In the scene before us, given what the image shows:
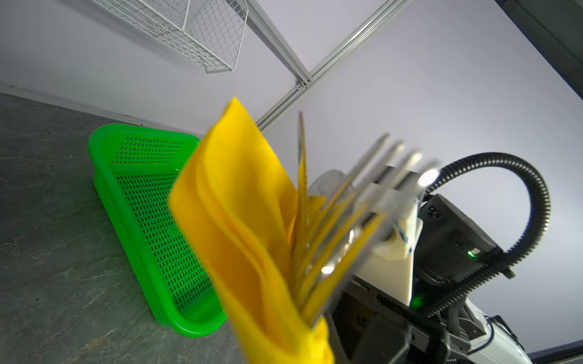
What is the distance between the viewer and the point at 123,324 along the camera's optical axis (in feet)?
1.019

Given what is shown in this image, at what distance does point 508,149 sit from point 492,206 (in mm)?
157

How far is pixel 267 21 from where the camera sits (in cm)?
48.9

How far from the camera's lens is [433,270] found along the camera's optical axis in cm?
17.6

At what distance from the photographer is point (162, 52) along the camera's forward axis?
45.7cm

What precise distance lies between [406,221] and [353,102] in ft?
2.339

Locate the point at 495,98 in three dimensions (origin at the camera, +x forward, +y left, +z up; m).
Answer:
(0.594, -0.583, 0.220)

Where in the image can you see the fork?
[380,202]

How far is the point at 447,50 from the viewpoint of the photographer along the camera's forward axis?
633 mm

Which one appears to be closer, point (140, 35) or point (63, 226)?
point (63, 226)

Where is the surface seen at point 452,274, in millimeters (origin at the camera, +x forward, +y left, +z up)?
(173, -133, -75)

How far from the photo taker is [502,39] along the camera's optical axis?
585 millimetres

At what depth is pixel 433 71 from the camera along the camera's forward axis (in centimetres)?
64.8

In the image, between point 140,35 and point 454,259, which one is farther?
point 140,35

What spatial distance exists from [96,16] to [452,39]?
884mm

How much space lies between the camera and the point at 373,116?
716 millimetres

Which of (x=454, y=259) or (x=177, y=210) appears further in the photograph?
(x=454, y=259)

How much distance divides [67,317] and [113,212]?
141 mm
